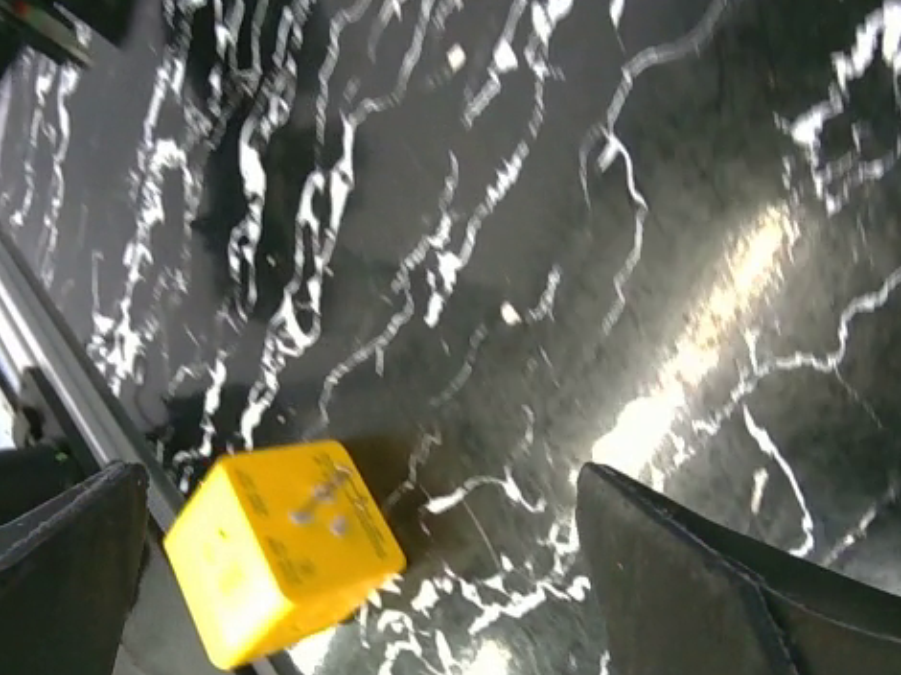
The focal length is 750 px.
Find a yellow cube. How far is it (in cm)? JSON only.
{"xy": [280, 545], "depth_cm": 25.9}
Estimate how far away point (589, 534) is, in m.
0.142
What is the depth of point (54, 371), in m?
0.523
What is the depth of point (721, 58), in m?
0.193
